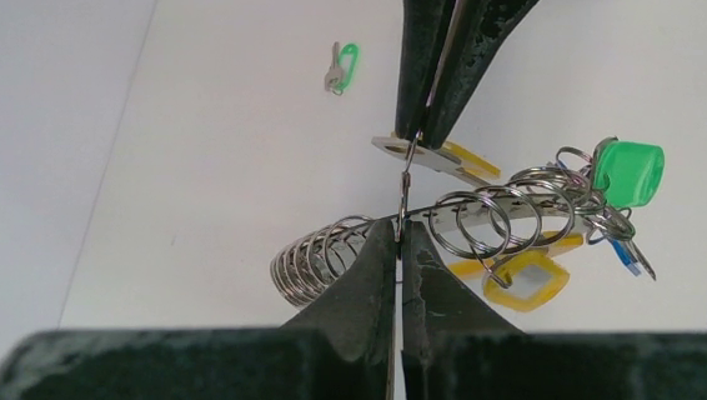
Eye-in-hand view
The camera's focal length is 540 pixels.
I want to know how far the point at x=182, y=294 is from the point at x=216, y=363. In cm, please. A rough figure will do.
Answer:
around 59 centimeters
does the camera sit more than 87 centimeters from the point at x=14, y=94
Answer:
no
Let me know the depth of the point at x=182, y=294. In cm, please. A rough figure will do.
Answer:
around 60 centimeters
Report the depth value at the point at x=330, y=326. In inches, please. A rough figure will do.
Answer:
around 3 inches
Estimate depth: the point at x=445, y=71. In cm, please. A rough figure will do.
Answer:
around 11 centimeters
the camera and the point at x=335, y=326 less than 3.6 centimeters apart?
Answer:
no
